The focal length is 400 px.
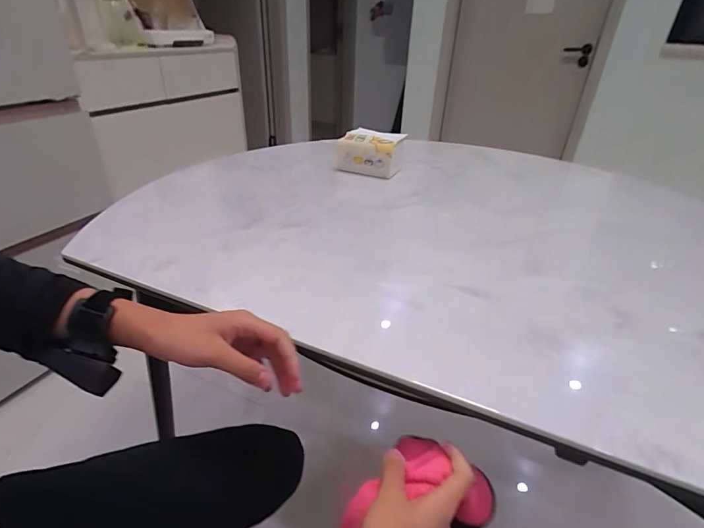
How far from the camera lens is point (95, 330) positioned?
38.2 cm

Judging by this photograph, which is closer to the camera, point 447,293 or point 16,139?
point 447,293

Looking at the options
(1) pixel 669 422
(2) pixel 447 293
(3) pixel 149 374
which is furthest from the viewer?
(3) pixel 149 374

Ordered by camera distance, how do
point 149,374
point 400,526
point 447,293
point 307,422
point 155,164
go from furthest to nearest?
point 155,164 → point 307,422 → point 149,374 → point 447,293 → point 400,526

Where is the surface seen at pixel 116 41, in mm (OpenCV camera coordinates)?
(-897, -847, 1537)

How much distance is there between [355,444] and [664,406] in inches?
38.93

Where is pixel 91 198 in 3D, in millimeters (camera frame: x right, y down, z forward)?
(-925, -232, 1427)

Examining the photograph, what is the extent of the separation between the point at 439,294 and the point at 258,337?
0.826ft

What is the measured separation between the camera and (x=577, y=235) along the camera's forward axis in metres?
0.775

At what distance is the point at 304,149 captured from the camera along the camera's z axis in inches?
44.17

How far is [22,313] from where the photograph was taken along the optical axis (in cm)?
38.3

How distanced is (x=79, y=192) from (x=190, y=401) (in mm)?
836

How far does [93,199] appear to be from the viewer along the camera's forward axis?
142.9 cm

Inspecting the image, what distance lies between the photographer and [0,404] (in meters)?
0.843

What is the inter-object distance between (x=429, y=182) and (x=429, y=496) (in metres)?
0.640

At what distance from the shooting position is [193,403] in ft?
4.277

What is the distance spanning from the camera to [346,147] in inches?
37.90

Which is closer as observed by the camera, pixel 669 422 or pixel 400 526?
pixel 400 526

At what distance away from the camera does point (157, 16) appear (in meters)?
1.710

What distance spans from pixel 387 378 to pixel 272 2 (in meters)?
2.727

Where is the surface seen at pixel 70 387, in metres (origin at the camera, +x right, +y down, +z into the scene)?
(-0.625, 0.275, 0.883)

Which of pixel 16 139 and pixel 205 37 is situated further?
pixel 205 37

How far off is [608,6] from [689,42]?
444 millimetres
